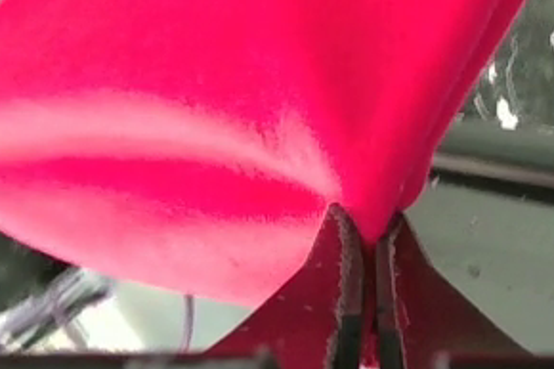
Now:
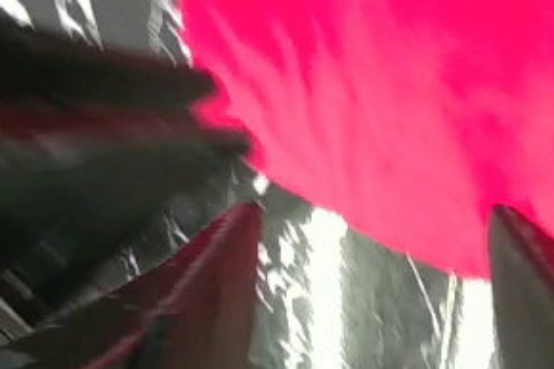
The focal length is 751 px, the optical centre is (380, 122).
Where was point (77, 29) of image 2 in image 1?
out of view
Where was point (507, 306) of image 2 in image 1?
on the gripper
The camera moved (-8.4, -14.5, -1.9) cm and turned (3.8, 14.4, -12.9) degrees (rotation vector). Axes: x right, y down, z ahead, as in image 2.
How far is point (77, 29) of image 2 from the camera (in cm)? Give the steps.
Match in image 1: out of view, so can't triangulate
Depth by eye ≈ 38.1 cm
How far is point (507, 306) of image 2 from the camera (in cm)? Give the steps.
Match in image 1: it moves with the camera, so can't triangulate
Depth by eye ≈ 12.3 cm
